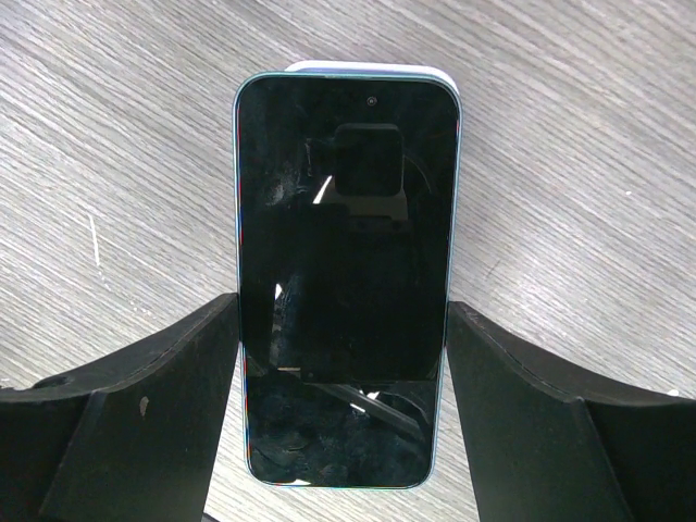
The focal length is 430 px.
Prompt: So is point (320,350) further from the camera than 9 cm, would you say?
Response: yep

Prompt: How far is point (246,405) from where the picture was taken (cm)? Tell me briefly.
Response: From the viewpoint of this photo, point (246,405) is 15.4 cm away.

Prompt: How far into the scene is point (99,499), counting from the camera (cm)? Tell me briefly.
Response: Seen from the camera, point (99,499) lies at a depth of 7.0 cm.

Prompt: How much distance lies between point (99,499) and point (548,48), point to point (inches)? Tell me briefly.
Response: The distance from point (99,499) to point (548,48) is 7.9 in.

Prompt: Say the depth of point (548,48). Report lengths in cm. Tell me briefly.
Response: In this image, the depth of point (548,48) is roughly 17.0 cm.

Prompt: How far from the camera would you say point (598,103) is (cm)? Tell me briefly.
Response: Point (598,103) appears at a camera distance of 17.2 cm.

